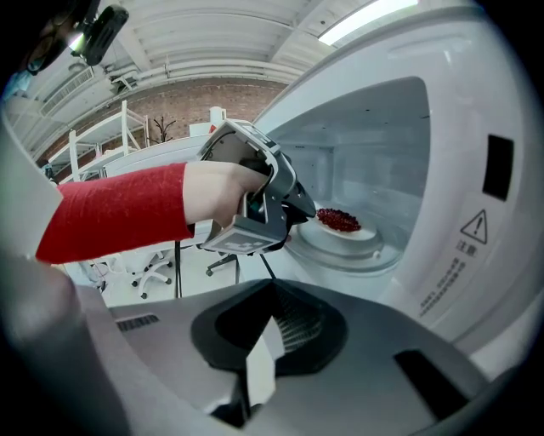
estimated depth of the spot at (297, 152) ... 29 centimeters
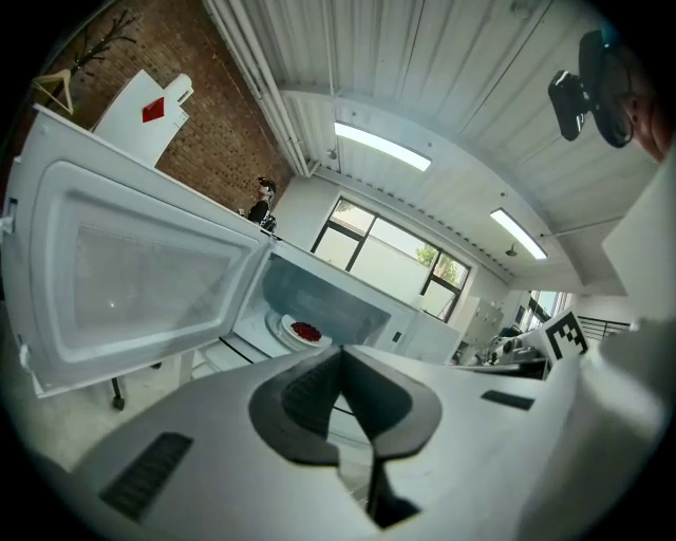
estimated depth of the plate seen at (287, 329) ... 36 centimeters
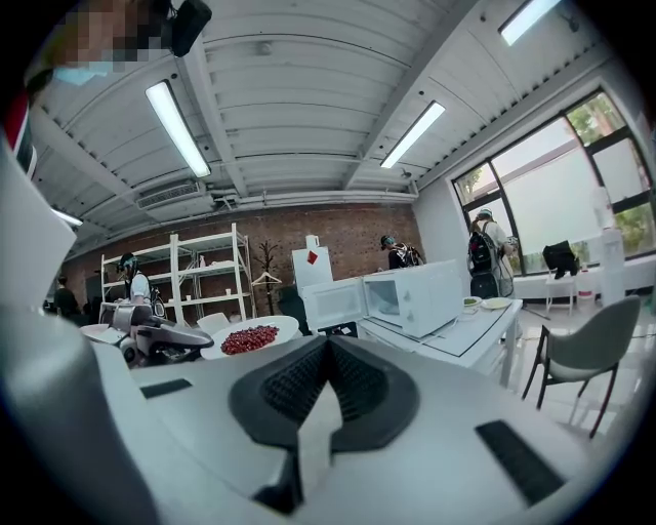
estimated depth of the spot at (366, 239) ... 285 centimeters
